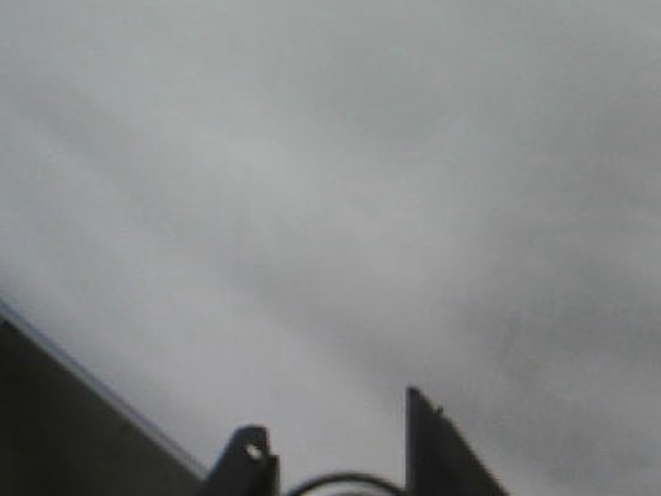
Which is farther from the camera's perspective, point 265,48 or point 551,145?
point 265,48

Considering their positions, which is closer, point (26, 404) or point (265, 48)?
point (265, 48)

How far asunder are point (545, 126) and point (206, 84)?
0.116 meters

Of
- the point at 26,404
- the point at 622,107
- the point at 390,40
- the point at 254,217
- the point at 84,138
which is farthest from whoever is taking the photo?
the point at 26,404

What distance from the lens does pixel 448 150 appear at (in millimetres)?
229

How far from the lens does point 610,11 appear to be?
0.607 feet

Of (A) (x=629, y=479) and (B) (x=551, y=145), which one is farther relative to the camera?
(A) (x=629, y=479)

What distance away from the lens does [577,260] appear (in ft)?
0.740

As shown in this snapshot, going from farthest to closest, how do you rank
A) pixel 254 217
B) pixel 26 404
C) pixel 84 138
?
pixel 26 404 → pixel 84 138 → pixel 254 217

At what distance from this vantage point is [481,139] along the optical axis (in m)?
0.221

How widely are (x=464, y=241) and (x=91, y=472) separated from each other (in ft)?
3.450

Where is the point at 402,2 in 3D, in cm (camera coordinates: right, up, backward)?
(1.8, 6.1, -21.1)

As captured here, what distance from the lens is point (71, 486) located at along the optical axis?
1.177 meters

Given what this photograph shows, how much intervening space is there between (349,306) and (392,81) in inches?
3.81

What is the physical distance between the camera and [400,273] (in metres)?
0.270

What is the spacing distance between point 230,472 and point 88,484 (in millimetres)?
1167

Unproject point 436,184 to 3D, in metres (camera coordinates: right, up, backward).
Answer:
(0.030, 0.018, -0.238)

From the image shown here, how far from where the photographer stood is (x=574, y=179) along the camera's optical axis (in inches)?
8.36

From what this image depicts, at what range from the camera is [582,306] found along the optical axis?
0.766 feet

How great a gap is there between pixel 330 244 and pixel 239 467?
0.621 ft

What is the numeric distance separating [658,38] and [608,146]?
0.029 meters

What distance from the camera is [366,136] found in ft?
0.801

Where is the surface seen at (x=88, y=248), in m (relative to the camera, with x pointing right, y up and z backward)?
(-0.116, 0.000, -0.407)
